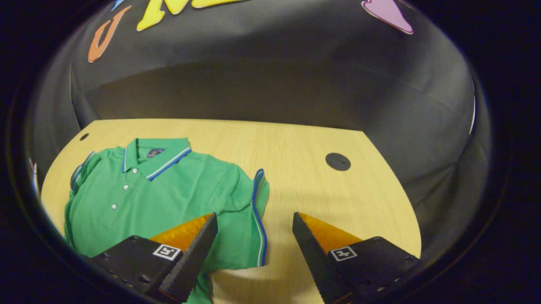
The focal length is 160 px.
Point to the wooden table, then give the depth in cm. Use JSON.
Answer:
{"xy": [334, 197], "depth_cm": 21.3}

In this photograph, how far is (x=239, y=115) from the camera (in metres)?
0.369

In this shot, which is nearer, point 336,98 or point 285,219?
point 285,219

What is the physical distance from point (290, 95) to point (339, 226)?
0.298m

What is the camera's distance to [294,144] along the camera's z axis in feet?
1.037

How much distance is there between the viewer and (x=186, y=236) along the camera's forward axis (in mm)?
86

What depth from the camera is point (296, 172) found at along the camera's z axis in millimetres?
251

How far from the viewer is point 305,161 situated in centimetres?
27.6

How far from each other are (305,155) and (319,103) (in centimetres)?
15.2

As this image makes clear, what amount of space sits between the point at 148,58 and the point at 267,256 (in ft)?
1.619

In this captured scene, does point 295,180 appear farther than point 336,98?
No

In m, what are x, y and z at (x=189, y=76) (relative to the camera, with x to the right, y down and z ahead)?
(-0.175, -0.191, 0.271)

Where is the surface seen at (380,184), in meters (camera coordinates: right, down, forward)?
(0.212, 0.072, 0.235)

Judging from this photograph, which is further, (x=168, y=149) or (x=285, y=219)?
(x=168, y=149)

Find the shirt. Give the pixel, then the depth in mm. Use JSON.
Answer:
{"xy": [159, 197], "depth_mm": 173}

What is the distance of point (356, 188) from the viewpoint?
22.9cm

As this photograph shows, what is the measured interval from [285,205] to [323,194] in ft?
0.205

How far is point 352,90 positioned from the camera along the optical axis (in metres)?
0.296

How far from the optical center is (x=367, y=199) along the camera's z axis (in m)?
0.210
